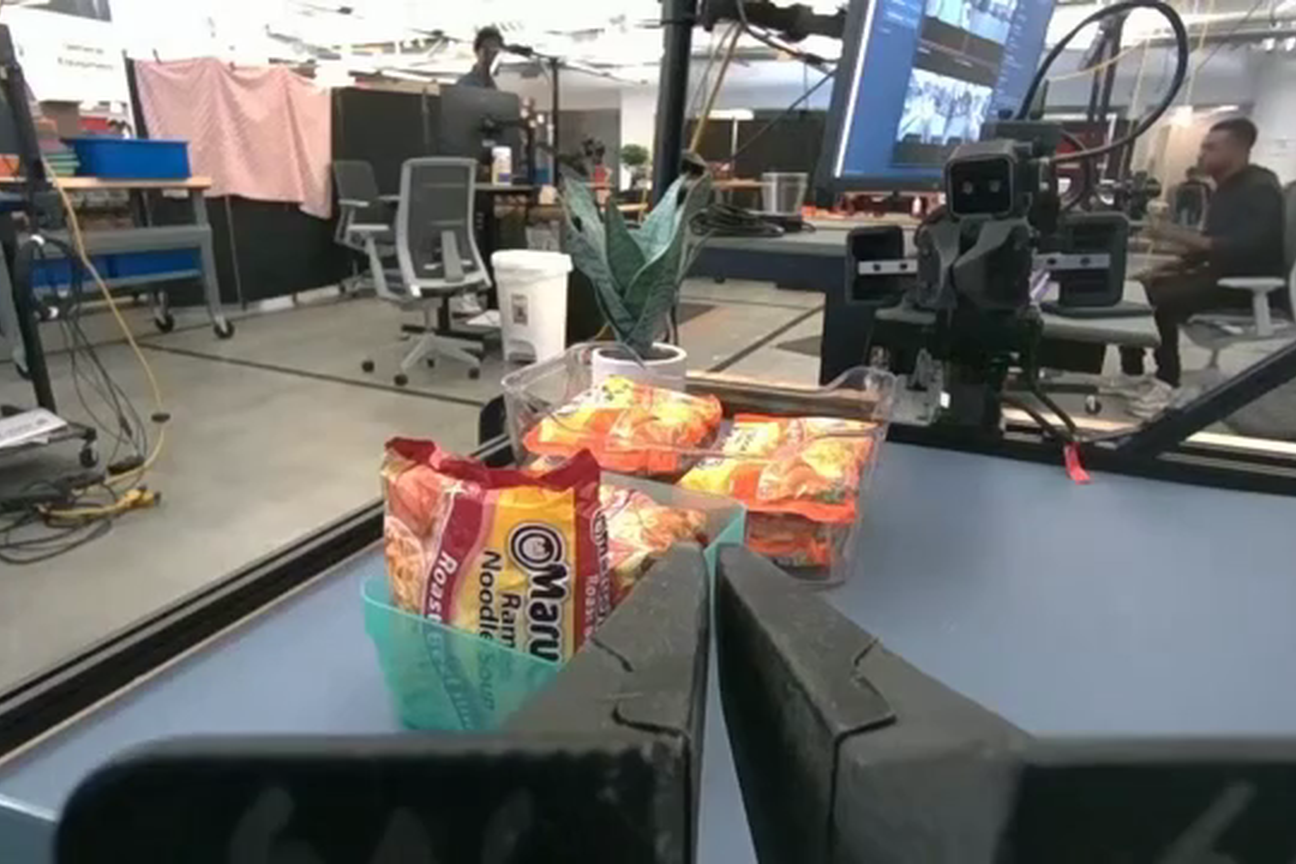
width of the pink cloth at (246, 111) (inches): 31.8
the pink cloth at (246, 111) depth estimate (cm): 512.0
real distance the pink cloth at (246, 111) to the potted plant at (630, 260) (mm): 5503
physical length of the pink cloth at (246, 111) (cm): 114.5
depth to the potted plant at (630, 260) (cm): 71.4
